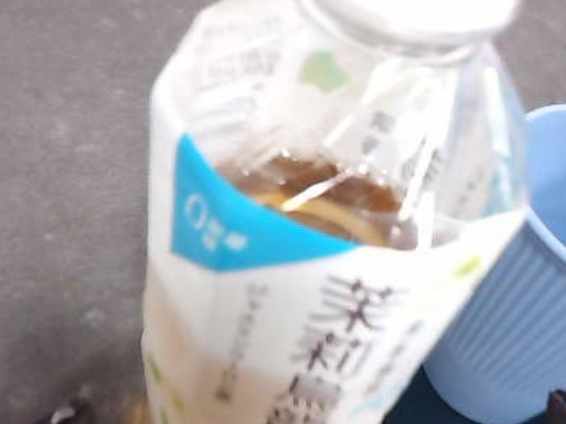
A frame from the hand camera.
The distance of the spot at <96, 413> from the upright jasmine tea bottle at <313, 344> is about 16.3 centimetres.
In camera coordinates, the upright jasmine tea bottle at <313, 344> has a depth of 10.2 centimetres.
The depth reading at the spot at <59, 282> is 27.2 centimetres.
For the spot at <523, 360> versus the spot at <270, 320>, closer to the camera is the spot at <270, 320>.
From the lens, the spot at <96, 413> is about 23.9 centimetres away.
